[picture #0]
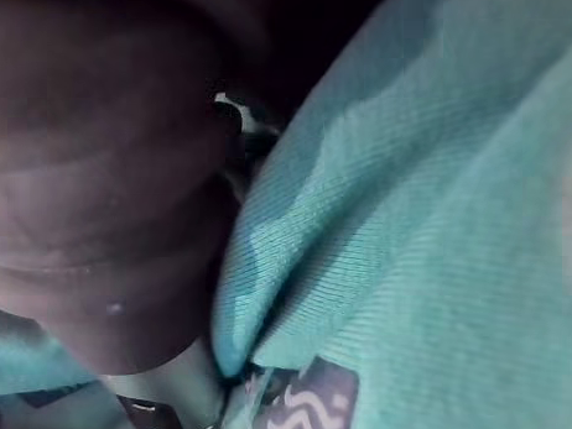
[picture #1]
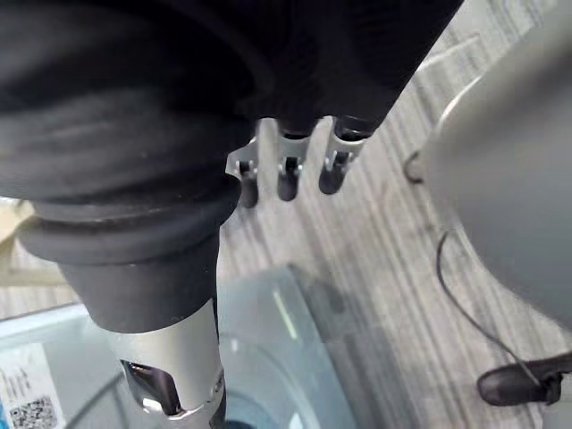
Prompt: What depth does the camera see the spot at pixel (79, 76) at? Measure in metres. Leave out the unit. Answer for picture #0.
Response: 0.041

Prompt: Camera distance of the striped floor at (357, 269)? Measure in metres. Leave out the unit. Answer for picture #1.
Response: 0.591

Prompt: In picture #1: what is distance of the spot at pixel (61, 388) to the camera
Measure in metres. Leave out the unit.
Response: 0.191

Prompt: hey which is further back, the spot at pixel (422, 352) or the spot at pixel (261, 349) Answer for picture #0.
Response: spot at pixel (261, 349)

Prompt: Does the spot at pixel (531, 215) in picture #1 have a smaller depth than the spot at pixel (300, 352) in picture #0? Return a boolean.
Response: false

